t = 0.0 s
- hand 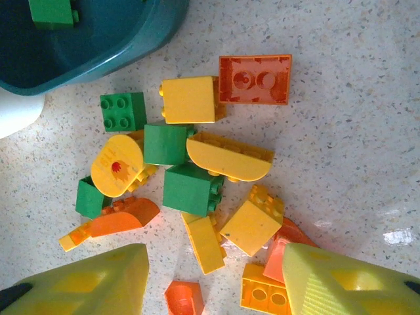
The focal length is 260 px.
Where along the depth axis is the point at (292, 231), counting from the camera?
20.3 centimeters
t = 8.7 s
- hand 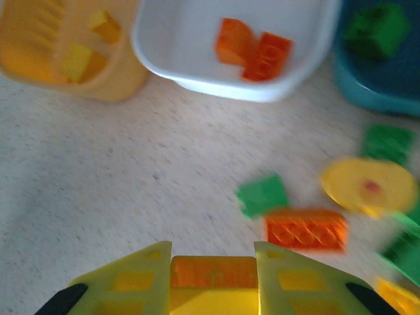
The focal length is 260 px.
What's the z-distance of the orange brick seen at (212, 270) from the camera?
8.6 centimeters
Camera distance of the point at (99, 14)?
26.7 centimeters
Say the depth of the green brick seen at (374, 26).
20.9 centimeters
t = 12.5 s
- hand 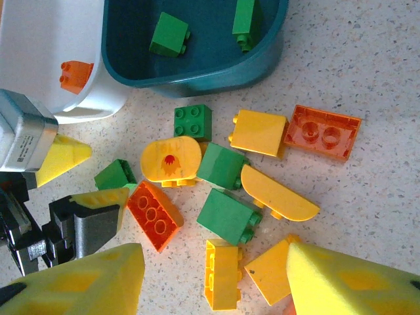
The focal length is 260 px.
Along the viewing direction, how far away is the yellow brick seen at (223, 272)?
19.6 centimeters
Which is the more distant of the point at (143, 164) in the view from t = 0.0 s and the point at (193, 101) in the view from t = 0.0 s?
the point at (143, 164) in the view from t = 0.0 s
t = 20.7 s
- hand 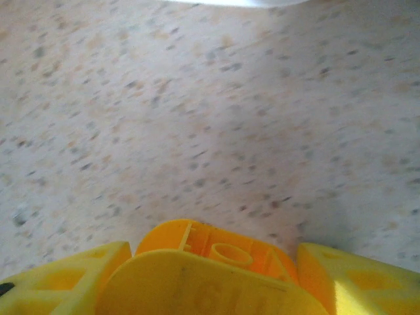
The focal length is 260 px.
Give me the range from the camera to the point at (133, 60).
9.9 centimeters
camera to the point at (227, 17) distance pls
9.3 centimeters
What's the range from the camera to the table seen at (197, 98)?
9.7 centimeters
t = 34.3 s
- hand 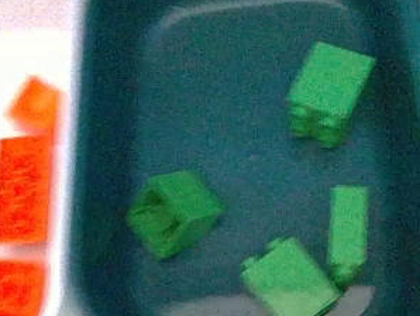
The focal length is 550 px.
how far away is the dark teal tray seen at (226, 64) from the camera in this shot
34.1 centimeters
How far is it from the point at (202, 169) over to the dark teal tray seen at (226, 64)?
7.0 centimeters
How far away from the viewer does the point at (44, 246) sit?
29.8 centimeters
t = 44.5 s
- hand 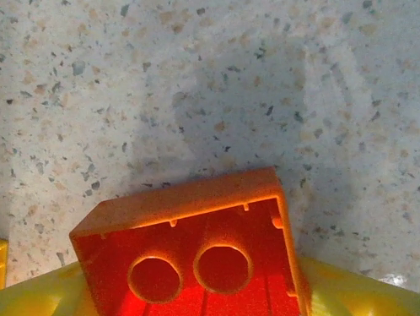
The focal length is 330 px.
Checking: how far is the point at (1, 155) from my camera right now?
9.7 centimeters
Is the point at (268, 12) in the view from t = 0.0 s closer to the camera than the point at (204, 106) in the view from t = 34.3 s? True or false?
true
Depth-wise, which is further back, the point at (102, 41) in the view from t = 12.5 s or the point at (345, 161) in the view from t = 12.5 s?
the point at (102, 41) in the view from t = 12.5 s
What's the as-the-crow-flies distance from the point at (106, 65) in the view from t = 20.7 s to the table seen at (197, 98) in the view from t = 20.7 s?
3.9 centimeters
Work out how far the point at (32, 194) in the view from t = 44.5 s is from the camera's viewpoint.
9.9 centimeters
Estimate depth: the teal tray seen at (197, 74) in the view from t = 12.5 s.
18.8 centimeters
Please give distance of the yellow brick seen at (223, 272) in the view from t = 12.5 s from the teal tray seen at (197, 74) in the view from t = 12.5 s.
15.0 centimeters
